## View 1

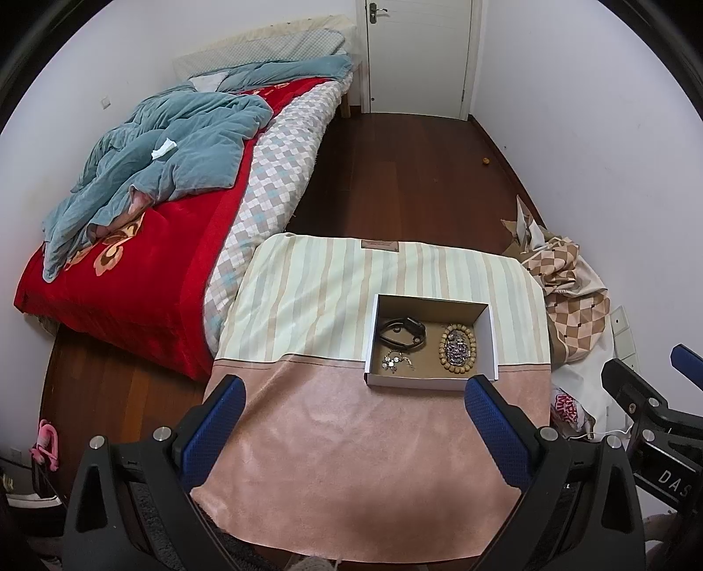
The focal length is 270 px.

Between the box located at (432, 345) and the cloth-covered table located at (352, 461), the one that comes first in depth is the cloth-covered table.
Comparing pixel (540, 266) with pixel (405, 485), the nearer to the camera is pixel (405, 485).
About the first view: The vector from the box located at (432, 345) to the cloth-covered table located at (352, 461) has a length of 22 cm.
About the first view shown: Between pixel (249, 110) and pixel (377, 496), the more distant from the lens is pixel (249, 110).
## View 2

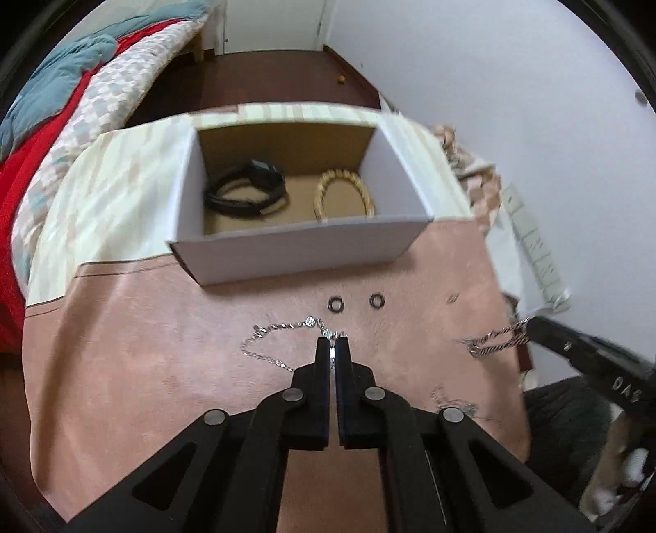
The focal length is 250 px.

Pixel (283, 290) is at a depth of 20 cm.
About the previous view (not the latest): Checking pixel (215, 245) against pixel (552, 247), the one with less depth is pixel (215, 245).
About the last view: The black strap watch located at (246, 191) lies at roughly 23 cm from the camera.
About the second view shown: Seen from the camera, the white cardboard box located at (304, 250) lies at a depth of 17 cm.
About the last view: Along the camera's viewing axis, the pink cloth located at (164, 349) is 16 cm out.
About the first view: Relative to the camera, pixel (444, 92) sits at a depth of 165 cm.
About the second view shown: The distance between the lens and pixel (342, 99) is 116 cm.
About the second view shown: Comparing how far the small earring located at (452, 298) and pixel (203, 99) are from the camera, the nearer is the small earring located at (452, 298).
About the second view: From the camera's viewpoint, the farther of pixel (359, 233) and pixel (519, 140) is pixel (519, 140).
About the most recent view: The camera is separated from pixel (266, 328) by 19 cm.
